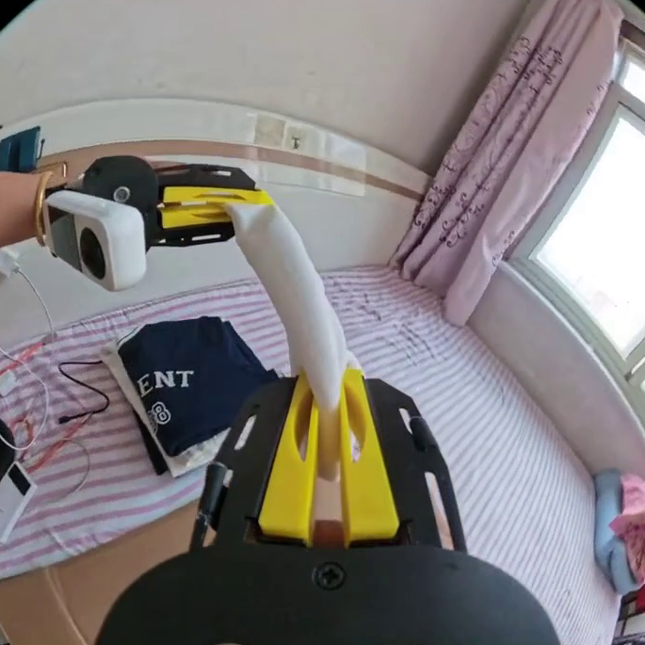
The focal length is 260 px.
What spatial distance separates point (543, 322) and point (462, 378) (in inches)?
29.17

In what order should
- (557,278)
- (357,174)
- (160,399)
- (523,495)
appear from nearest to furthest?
(160,399) → (523,495) → (357,174) → (557,278)

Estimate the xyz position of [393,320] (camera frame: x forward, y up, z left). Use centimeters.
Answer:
(130.7, 1.6, -35.6)

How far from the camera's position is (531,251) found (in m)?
1.50

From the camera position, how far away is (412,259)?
168.9cm

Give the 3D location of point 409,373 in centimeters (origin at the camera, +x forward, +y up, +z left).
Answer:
(106.3, -20.8, -36.9)

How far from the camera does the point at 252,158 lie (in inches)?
31.88

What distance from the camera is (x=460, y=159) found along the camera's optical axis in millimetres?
1324

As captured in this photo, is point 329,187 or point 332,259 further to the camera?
point 332,259

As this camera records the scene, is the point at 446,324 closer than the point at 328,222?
No

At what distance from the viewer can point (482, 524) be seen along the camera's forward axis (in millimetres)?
617

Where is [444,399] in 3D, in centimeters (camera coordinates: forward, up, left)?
(102.5, -31.8, -53.1)

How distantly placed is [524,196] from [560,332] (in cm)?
82.9

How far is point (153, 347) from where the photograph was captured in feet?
1.94

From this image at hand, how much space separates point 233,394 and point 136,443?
30.6cm

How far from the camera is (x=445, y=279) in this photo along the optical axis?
1.63m

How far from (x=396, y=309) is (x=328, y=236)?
0.53m

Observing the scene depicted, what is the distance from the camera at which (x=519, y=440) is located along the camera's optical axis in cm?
99.3

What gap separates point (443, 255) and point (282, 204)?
3.554 feet

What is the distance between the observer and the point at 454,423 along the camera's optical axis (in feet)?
3.09

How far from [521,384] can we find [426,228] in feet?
3.88

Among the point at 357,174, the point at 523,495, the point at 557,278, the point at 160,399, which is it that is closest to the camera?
the point at 160,399

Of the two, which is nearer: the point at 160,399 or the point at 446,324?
the point at 160,399
